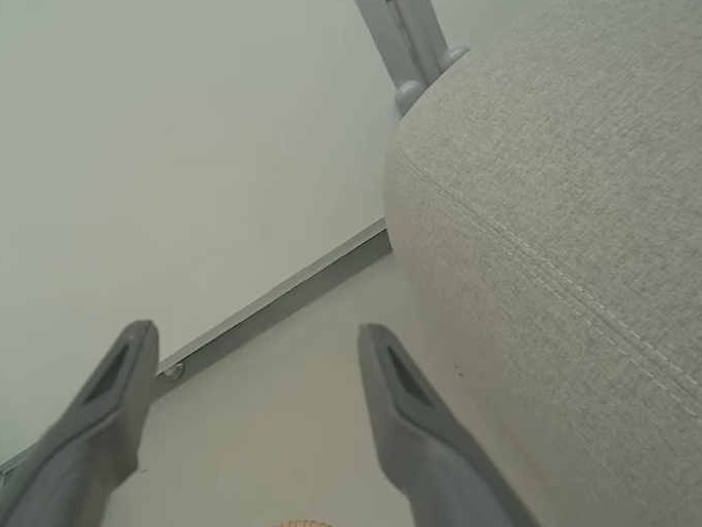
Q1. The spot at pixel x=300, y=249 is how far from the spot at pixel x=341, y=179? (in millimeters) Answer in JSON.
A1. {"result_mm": 127}

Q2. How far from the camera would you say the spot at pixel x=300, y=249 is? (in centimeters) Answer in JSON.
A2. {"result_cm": 84.4}

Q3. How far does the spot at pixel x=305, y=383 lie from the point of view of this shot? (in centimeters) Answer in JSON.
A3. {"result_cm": 80.3}

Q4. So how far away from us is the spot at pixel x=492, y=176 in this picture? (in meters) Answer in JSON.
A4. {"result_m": 0.334}

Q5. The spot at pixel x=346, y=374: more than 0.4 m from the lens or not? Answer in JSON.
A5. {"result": true}

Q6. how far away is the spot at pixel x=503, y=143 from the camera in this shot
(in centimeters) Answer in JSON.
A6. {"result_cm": 34.1}

